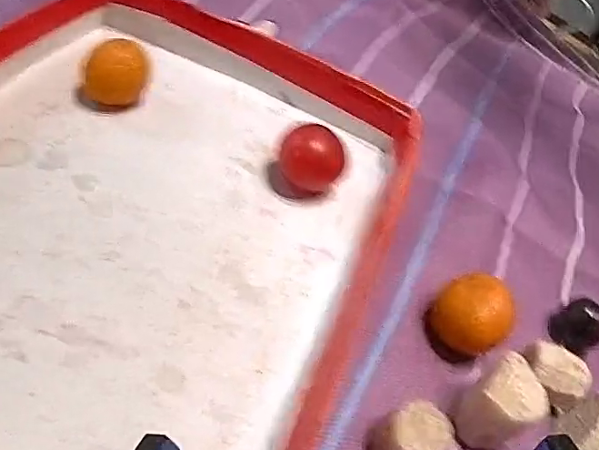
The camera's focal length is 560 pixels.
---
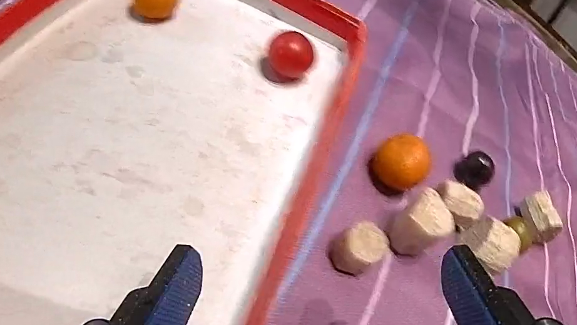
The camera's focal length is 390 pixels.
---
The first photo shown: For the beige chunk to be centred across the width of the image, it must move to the left.
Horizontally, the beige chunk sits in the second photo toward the right.
